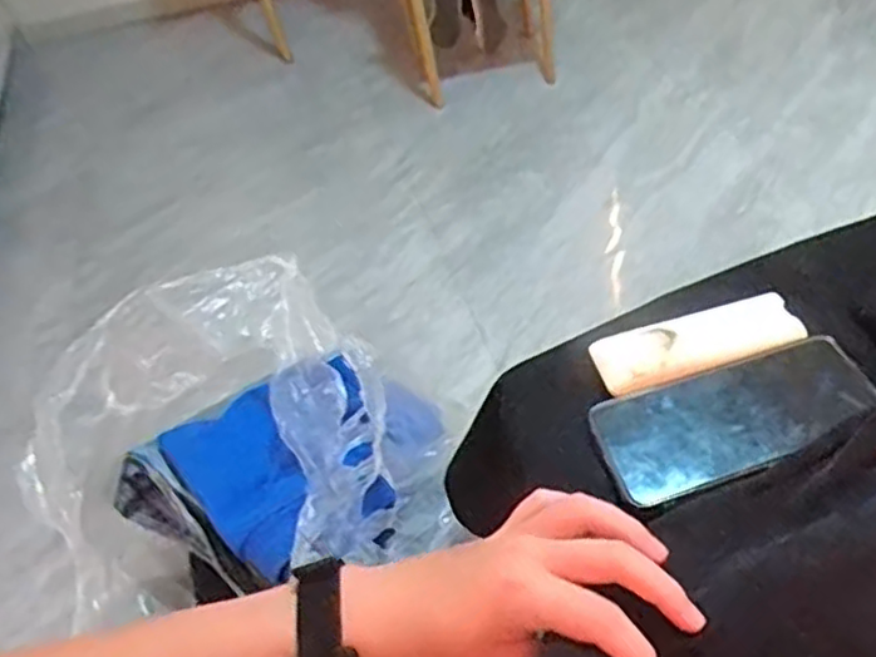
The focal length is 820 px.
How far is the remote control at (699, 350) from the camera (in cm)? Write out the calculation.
Opposite edges: (598, 373), (790, 313)
Actual size parallel to the image plane ~ 12.9 cm
Apparent size = sqrt((790 - 598)**2 + (373 - 313)**2) = 201 px
Distance from the camera = focal length * actual size / apparent size = 820 * 12.9 / 201 = 52.6 cm
